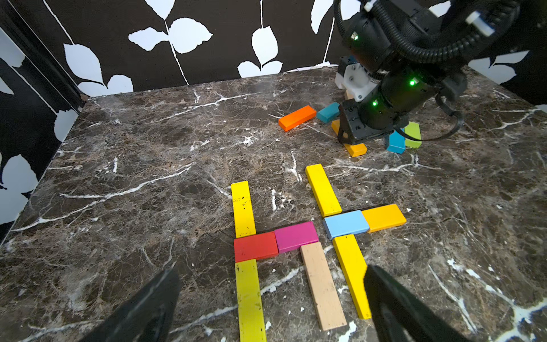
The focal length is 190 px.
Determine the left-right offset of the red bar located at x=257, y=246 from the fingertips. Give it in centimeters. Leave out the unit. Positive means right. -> -1.6
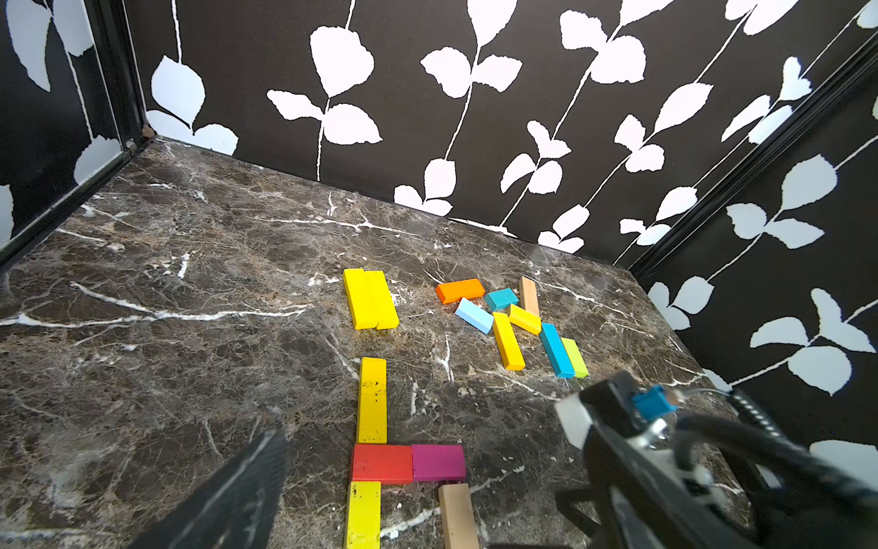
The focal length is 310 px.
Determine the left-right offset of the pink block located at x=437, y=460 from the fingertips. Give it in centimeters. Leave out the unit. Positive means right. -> +0.7
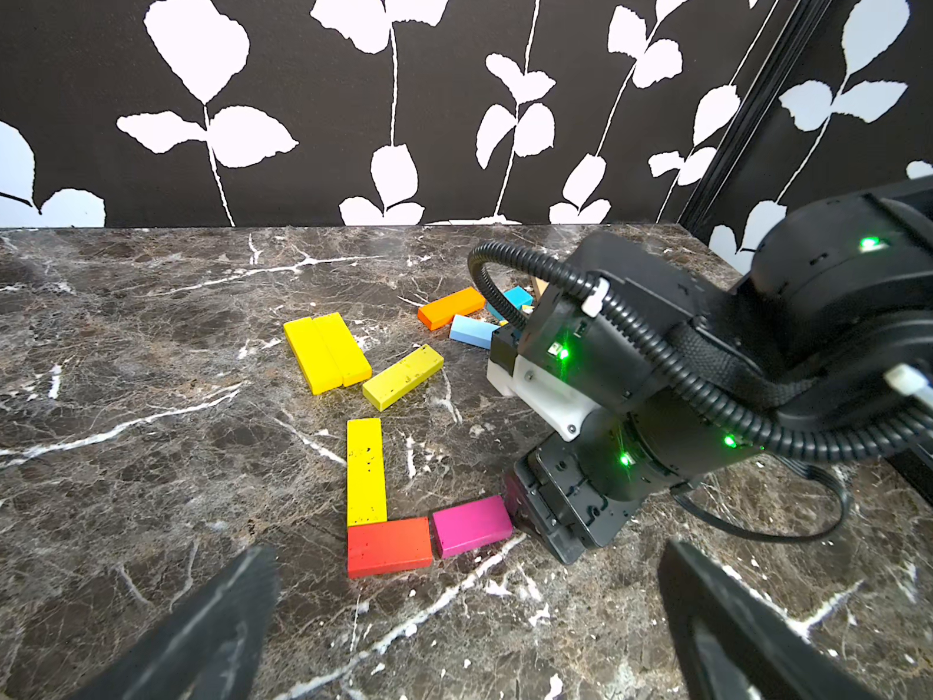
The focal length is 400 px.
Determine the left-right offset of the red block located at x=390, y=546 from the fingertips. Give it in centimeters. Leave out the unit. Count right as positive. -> -5.1
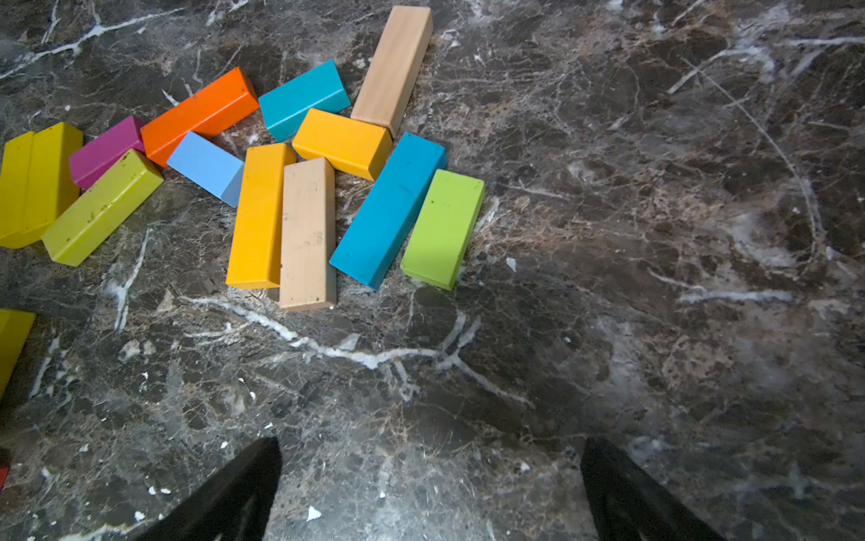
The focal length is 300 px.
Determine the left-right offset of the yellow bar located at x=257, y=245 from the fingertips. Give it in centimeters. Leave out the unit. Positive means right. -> -10.8
